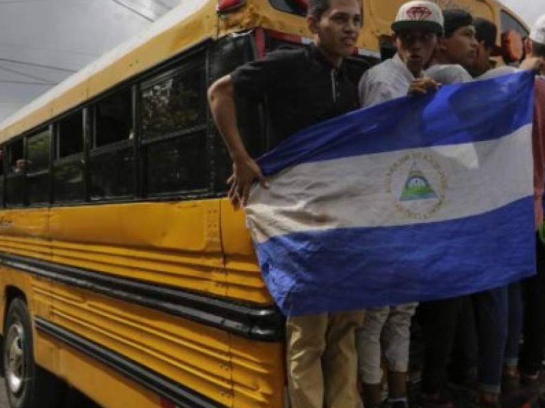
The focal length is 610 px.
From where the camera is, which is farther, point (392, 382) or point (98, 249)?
point (98, 249)

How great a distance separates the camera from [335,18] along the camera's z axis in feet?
7.33

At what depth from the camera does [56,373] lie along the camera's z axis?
409 centimetres

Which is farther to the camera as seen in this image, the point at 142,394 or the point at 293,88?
the point at 142,394

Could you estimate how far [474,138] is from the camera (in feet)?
7.17

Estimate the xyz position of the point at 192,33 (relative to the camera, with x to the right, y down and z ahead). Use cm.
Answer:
(-34, -72, 255)

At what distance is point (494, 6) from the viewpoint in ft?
11.4

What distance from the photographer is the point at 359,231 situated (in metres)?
2.03

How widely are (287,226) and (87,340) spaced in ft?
6.71

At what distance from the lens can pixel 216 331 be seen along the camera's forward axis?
8.06 feet

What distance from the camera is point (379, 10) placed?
2.68 metres

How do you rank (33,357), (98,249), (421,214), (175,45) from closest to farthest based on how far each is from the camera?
(421,214)
(175,45)
(98,249)
(33,357)

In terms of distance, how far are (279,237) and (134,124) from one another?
51.2 inches

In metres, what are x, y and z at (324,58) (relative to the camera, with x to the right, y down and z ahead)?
(0.20, -0.55, 2.30)

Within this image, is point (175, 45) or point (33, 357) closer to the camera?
point (175, 45)

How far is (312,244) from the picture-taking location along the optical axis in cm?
201

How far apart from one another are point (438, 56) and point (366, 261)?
45.8 inches

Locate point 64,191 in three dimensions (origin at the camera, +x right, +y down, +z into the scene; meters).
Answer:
(-1.37, -0.08, 3.99)

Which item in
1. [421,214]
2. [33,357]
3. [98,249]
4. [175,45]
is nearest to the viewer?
[421,214]

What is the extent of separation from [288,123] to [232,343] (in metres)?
0.88

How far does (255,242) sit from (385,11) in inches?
49.7

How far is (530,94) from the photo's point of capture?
2.31m

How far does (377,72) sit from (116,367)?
2057mm
